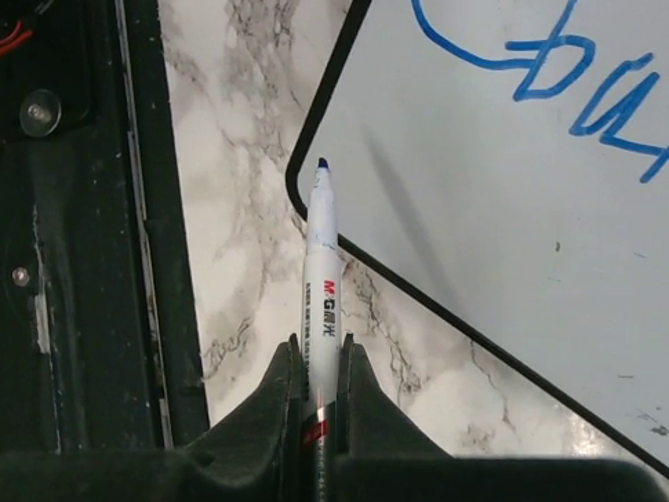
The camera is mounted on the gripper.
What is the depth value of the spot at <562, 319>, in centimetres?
From where the picture was taken, the spot at <562, 319> is about 19.9 cm away.
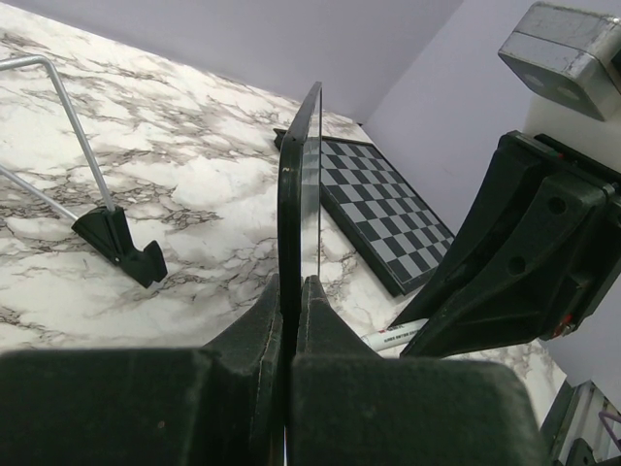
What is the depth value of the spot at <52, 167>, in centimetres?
From where the picture was taken, the spot at <52, 167> is about 32.2 cm away.
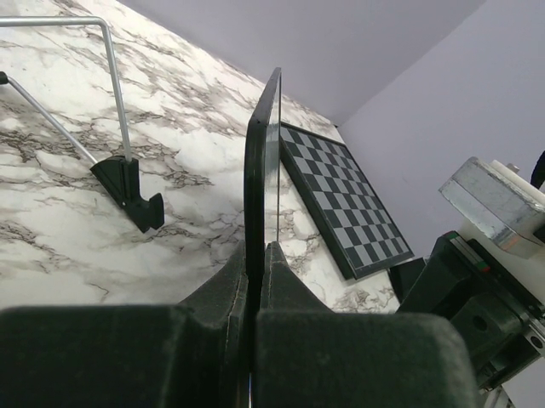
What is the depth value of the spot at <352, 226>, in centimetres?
From where the picture was taken, the spot at <352, 226> is about 58.1 cm away.
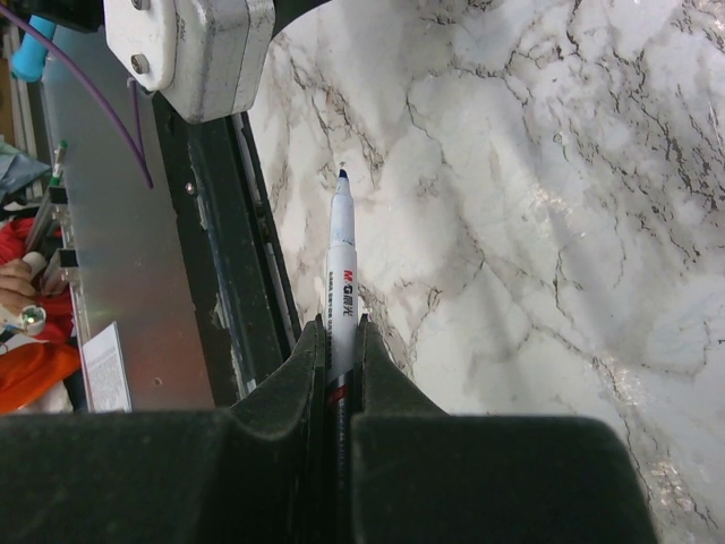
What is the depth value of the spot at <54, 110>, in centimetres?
From where the picture was taken, the spot at <54, 110> is about 80.3 cm away.
